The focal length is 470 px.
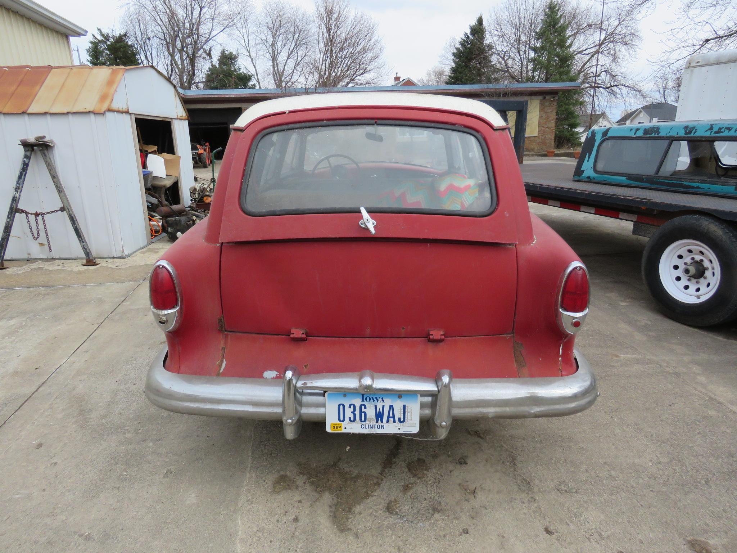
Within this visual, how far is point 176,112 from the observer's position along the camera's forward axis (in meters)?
8.91

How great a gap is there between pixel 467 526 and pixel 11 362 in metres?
3.59

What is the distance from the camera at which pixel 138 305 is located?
4.81m

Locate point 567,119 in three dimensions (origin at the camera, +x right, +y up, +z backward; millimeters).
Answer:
(11224, 8867, -26750)

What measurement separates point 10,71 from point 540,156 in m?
22.0

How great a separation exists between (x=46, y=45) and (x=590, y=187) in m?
11.8

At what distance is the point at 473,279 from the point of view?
2193mm

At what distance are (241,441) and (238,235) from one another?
1.28 meters

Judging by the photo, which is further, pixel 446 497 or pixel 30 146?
pixel 30 146

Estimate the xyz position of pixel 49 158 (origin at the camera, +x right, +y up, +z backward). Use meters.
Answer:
(-3.99, 1.47, -5.94)

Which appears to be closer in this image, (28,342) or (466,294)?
(466,294)

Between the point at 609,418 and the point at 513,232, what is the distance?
60.4 inches

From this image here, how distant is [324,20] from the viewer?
2812 centimetres

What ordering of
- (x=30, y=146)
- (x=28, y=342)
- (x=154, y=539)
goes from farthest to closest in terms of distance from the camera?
(x=30, y=146) > (x=28, y=342) > (x=154, y=539)

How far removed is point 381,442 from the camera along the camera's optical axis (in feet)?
9.00

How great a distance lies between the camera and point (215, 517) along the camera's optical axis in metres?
2.19

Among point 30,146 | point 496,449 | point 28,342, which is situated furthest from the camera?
point 30,146

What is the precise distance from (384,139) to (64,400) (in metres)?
2.71

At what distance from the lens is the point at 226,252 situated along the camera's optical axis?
223 centimetres

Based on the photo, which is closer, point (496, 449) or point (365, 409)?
point (365, 409)

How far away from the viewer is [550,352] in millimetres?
2270

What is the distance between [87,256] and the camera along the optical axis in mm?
6172

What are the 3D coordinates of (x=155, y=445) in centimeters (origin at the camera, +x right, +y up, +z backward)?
(-122, -96, -270)
